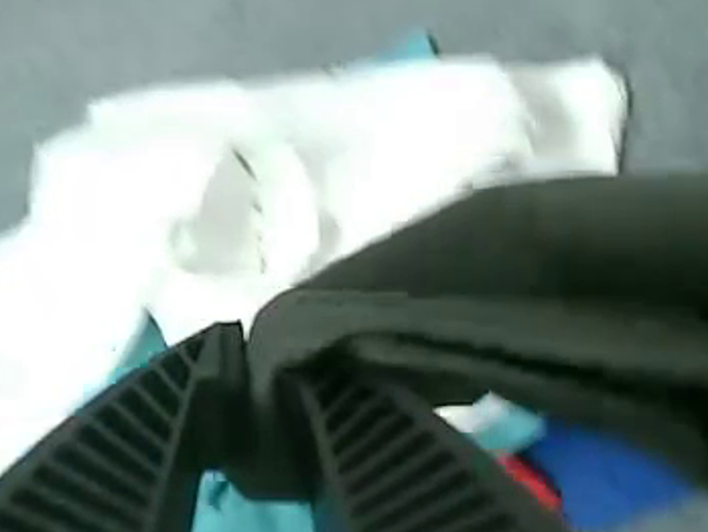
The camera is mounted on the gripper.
| the white shirt at <272, 157> depth value (centimetres) | 31.3 |
| which farther the surface at <138, 514> or the surface at <327, 157> | surface at <327, 157> |
| camera proximity the surface at <195, 275> vs the surface at <236, 433> | surface at <236, 433> |
| d_depth(the surface at <248, 45>, the surface at <163, 307>) (centimetres) | 17.7 |
